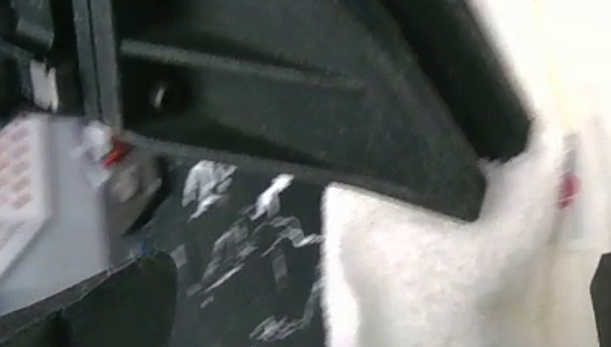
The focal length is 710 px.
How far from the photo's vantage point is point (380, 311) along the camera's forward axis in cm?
15.8

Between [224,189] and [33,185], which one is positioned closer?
[224,189]

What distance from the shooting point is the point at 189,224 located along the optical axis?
0.387 metres

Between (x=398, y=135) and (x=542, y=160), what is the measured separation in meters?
0.039

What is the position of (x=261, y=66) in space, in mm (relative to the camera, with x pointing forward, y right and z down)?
(146, -8, -21)

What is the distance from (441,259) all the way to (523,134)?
0.035 metres

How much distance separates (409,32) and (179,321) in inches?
10.65

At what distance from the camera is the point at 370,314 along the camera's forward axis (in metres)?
0.160

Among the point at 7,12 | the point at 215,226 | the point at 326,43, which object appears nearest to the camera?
the point at 326,43

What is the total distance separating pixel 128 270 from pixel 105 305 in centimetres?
1.2

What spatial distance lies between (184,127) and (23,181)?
51.6cm

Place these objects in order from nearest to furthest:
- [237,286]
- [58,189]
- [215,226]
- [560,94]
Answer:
[560,94]
[237,286]
[215,226]
[58,189]

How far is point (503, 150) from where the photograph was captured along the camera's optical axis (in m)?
0.162

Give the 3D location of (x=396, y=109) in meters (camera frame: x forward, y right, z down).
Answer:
(0.141, 0.018, -0.013)

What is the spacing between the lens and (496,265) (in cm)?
15.2

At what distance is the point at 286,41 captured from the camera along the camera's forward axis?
0.476 ft

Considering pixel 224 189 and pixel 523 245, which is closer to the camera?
pixel 523 245

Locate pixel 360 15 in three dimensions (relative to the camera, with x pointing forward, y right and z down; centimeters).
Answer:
(13.5, 1.1, -3.0)

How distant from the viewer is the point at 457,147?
0.462 ft

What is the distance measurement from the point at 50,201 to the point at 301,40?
0.545 m

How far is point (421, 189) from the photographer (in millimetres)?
149

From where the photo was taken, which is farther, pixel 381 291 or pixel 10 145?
pixel 10 145

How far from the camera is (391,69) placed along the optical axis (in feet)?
0.447
